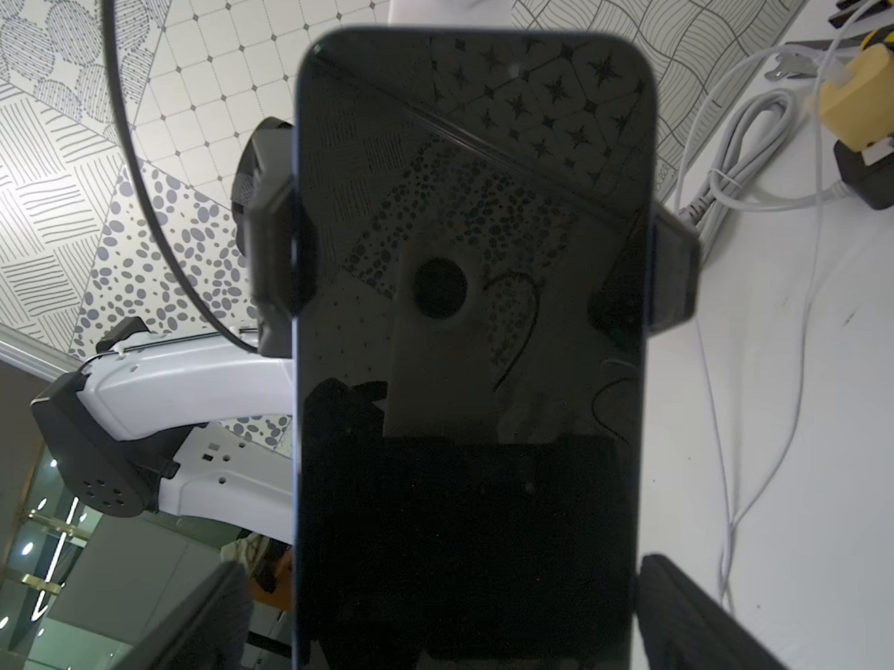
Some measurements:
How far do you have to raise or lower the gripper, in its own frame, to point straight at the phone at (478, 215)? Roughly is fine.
7 cm up
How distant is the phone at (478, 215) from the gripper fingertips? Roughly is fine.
around 7 cm
